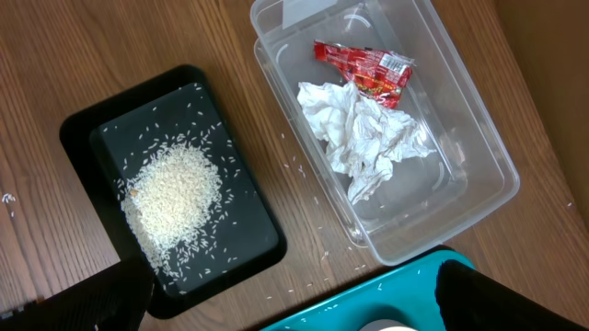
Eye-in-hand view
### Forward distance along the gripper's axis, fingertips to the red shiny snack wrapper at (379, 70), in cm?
The red shiny snack wrapper at (379, 70) is 33.2 centimeters ahead.

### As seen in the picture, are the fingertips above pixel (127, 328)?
Yes.

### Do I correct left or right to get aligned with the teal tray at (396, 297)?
It's right for the teal tray at (396, 297).

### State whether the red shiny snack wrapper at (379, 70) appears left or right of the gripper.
Right, as far as I can tell.

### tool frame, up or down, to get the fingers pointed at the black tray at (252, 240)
For pointing at the black tray at (252, 240), the required vertical shift in the gripper's own frame is down.

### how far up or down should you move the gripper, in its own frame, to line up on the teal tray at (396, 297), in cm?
The up/down offset of the teal tray at (396, 297) from the tool axis, in the gripper's own frame, is 27.6 centimeters down.

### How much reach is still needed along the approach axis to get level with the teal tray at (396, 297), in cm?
22.3 centimeters ahead.

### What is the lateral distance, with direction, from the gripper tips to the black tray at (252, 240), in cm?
Maybe 5.8 centimeters left.

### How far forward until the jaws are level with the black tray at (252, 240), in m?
0.247 meters in the pointing direction.

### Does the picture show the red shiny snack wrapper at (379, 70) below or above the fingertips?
The red shiny snack wrapper at (379, 70) appears above the fingertips in the picture.

